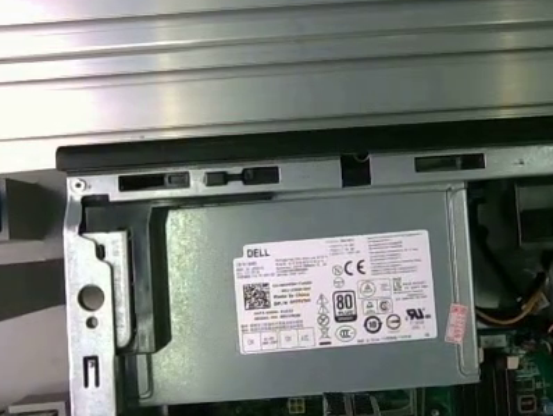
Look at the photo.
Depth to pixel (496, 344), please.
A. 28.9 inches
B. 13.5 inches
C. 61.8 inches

B.

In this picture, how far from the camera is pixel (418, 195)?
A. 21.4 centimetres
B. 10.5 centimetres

A.

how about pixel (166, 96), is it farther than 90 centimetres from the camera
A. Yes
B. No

B.

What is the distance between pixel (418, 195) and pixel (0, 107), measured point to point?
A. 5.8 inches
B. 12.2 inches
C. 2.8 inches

B.

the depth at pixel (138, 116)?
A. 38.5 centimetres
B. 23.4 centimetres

A.

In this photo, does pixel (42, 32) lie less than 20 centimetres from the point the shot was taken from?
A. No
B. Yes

A.

